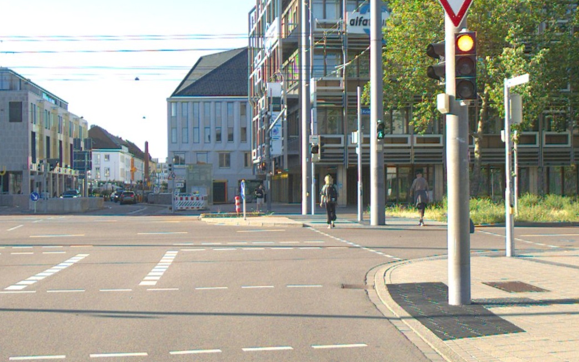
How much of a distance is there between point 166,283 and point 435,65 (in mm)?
49625

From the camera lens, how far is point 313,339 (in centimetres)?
883

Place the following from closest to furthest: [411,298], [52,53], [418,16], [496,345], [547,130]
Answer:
[496,345]
[411,298]
[52,53]
[418,16]
[547,130]

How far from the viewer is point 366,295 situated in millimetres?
12457

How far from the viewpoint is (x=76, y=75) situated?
36294 millimetres

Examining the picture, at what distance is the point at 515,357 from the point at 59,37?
93.7 feet

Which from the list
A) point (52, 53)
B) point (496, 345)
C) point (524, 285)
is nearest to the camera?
point (496, 345)

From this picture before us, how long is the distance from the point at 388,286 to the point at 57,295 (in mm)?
4758

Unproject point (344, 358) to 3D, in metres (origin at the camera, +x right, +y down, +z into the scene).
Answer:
(0.49, 1.49, 7.93)

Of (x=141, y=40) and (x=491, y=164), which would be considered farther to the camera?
(x=491, y=164)

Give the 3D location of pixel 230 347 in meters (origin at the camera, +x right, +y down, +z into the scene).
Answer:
(-0.56, 1.49, 8.42)

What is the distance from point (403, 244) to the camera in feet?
72.4

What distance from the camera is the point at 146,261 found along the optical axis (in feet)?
58.0

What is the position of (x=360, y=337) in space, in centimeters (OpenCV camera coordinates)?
(72, 149, 900)

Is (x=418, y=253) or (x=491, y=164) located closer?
(x=418, y=253)

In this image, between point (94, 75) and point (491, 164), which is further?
point (491, 164)

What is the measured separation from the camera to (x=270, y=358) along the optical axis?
25.8 ft

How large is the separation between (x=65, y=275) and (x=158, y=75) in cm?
2275

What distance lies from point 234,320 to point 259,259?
27.1 feet

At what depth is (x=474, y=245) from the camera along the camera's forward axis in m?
22.0

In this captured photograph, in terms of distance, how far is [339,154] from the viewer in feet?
217

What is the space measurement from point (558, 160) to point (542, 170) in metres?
4.48

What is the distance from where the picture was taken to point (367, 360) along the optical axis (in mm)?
7934
